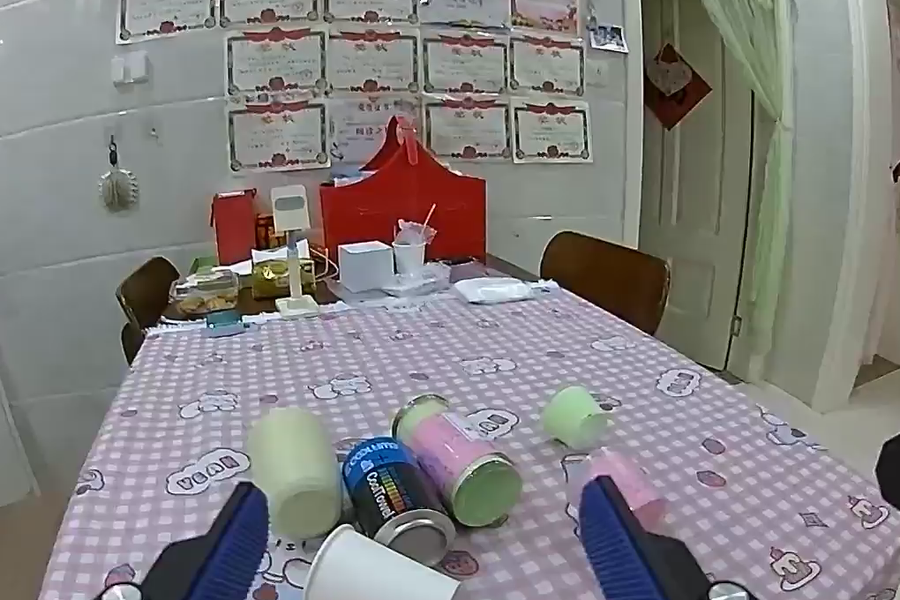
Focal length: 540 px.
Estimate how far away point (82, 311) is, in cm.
133.6
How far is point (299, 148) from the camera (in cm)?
138.0
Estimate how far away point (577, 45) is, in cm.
149.1
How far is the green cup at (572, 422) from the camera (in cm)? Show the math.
Actual span ≈ 5.7 cm
Endpoints: (560, 441), (591, 395)
Apparent span = √((591 − 560)² + (441 − 395)²) = 55 px
Depth = focal length × actual span ÷ apparent span = 540 × 5.7 ÷ 55 = 56.0 cm
